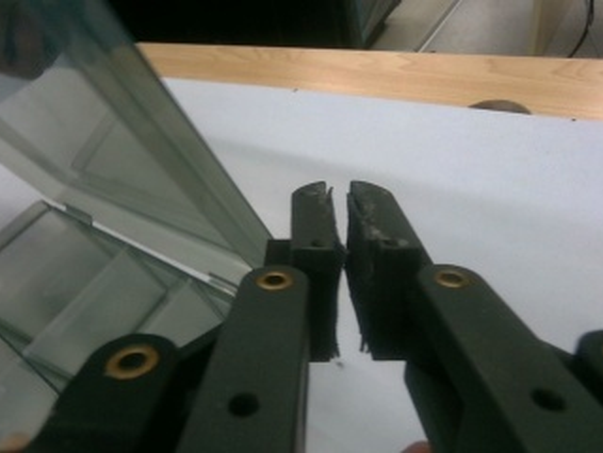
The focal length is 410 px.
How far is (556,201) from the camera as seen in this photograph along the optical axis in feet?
0.663

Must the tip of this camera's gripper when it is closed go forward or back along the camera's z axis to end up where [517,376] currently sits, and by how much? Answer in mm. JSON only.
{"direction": "back", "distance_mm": 60}

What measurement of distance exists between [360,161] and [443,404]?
20.7cm

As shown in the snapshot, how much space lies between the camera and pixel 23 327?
0.216 m

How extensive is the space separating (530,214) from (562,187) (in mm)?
24

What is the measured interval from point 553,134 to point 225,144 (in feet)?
0.720

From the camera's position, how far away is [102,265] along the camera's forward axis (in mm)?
244

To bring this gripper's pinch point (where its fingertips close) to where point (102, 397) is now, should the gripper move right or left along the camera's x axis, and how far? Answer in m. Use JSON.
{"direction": "left", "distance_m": 0.037}

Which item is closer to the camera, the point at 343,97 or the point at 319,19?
the point at 343,97

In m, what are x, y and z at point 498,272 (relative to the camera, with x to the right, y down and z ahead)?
(0.091, 0.021, 0.186)

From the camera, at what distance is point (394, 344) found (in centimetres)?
8.4

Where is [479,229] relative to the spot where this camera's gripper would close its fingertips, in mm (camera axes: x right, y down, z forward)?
(79, -5, 92)

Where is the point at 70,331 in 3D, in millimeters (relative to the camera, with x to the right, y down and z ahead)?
(-105, 48, 187)

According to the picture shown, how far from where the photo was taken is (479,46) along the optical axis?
161.3cm

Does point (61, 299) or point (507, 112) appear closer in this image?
point (61, 299)

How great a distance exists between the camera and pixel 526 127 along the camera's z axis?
9.52 inches

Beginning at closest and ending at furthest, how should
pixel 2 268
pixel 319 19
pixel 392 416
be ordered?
pixel 392 416
pixel 2 268
pixel 319 19

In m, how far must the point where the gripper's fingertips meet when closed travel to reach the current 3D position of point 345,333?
0.088

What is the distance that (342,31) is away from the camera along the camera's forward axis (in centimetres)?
149.6

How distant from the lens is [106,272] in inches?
7.64

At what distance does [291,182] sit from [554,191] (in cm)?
14.9

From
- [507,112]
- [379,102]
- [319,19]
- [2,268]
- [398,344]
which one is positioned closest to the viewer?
[398,344]

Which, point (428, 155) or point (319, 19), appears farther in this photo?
point (319, 19)

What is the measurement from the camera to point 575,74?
293 millimetres

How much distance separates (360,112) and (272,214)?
107 mm

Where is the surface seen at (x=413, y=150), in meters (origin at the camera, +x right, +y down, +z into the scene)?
(0.070, -0.048, 0.256)

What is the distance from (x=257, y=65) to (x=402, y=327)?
41.3 centimetres
